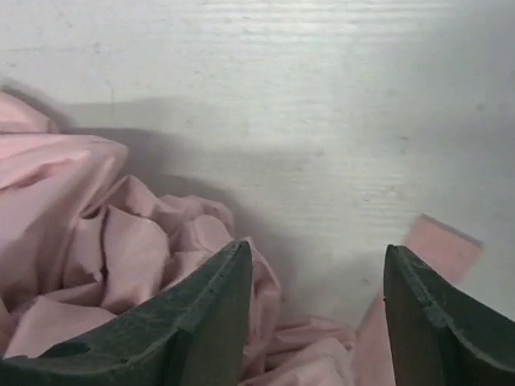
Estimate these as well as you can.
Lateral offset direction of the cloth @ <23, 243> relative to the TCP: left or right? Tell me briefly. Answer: Pretty sure it's left.
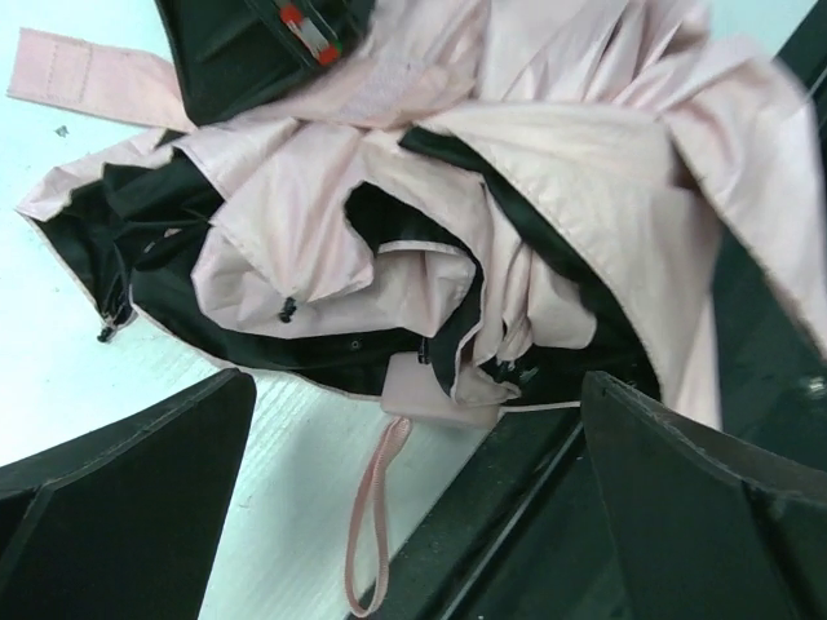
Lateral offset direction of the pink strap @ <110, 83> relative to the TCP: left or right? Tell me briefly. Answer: Pretty sure it's left.
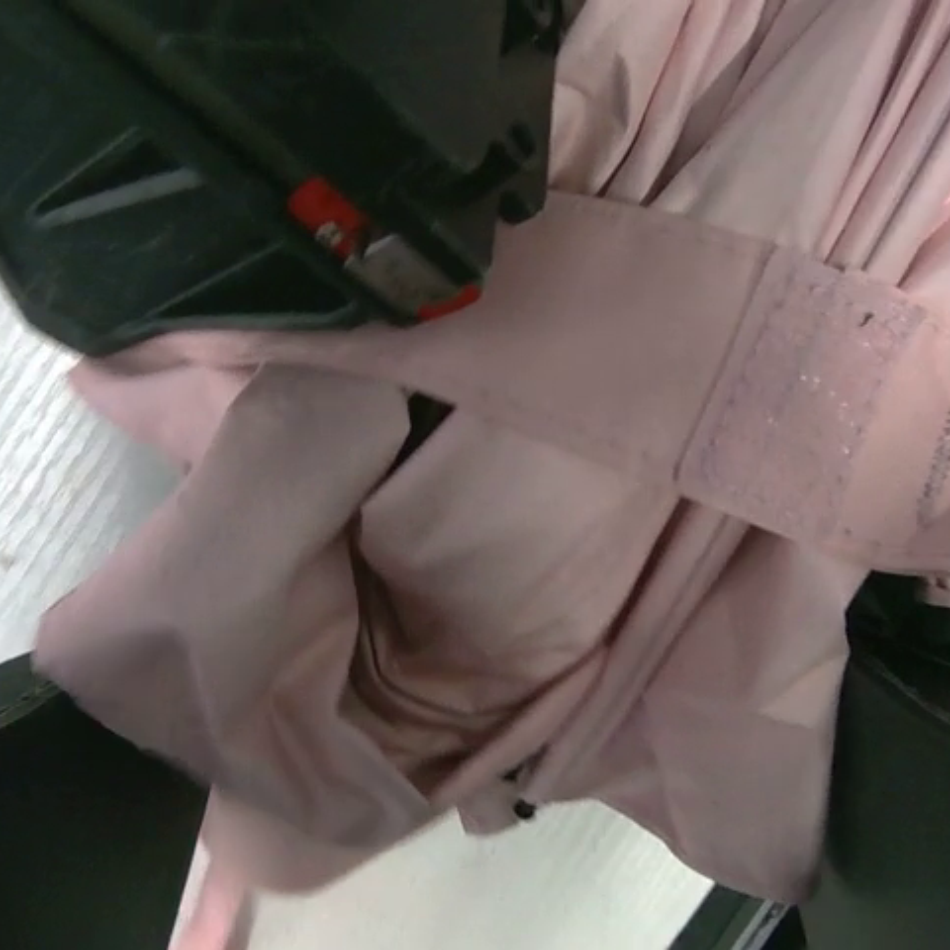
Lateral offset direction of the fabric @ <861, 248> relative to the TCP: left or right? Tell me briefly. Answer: Pretty sure it's right.
